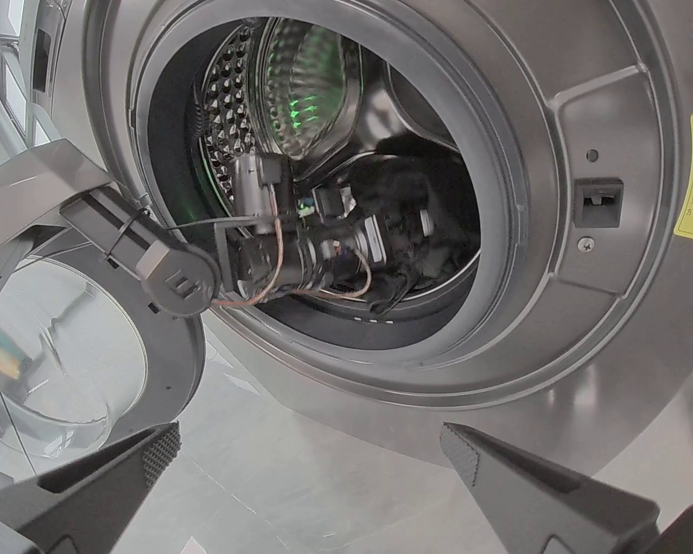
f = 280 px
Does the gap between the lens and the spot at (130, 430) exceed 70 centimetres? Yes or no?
no

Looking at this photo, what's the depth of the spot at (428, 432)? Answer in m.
~0.335 metres

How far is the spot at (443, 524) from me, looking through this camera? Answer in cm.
~34.7 centimetres

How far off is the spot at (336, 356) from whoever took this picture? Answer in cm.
~30.4 centimetres

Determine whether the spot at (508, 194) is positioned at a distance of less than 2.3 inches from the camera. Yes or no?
no

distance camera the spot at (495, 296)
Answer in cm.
~15.7 centimetres

